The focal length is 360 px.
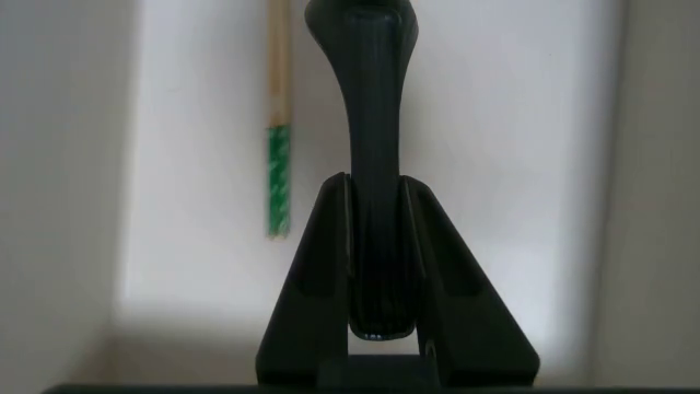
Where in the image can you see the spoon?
(372, 77)

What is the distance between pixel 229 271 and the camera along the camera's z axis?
273 mm

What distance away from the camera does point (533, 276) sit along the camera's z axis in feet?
0.842

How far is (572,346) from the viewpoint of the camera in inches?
9.88

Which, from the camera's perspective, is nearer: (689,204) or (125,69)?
(689,204)

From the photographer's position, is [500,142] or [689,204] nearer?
[689,204]

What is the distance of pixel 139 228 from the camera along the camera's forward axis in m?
0.265

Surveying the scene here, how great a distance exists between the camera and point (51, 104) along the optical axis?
0.636ft

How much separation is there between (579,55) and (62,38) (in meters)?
0.319

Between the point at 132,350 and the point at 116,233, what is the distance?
95 millimetres

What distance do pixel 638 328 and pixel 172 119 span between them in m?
0.334

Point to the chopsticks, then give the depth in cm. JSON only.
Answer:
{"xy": [278, 143], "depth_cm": 26.2}

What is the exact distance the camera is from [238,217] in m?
0.273

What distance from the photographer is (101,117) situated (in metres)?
0.230

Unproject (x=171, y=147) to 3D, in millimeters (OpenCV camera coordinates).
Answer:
(-132, -36, 265)

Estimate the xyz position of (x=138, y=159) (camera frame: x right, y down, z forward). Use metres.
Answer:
(-0.155, -0.027, 0.262)

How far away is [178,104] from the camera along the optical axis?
26.3cm

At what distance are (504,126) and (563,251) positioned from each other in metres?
0.098

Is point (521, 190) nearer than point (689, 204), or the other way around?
point (689, 204)
